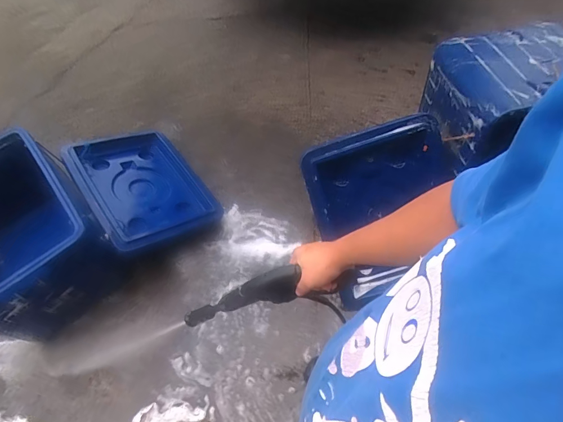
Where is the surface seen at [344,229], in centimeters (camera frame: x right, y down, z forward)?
(23.5, 6.9, 138.9)

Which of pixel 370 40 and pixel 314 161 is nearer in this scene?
pixel 314 161

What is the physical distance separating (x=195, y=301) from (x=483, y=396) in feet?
4.707

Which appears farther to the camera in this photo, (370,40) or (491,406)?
(370,40)

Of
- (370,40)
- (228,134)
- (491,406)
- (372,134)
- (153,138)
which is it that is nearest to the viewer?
(491,406)

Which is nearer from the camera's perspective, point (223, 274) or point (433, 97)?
point (433, 97)

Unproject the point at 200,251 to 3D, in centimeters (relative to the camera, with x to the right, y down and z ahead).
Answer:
(-36.7, 18.5, 168.3)

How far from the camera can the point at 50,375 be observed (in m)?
1.408

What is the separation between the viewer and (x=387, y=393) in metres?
0.241

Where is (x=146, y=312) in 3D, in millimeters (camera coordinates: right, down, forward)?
(-548, 413, 1508)

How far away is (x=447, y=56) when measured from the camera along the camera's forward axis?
4.105 feet

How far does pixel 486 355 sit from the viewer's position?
0.172 metres

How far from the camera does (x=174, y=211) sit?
5.249 ft

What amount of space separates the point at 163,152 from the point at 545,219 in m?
1.812

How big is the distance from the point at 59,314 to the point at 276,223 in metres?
0.926

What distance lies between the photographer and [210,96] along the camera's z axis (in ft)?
6.967

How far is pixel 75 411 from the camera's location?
134.5cm

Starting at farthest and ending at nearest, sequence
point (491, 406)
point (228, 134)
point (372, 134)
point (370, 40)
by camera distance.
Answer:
point (370, 40)
point (228, 134)
point (372, 134)
point (491, 406)

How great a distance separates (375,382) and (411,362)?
47 mm

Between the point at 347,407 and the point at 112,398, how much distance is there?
138.1 cm

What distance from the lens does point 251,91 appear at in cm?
212.8

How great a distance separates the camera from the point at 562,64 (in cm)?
112.8

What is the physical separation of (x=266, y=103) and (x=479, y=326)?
202.0 centimetres
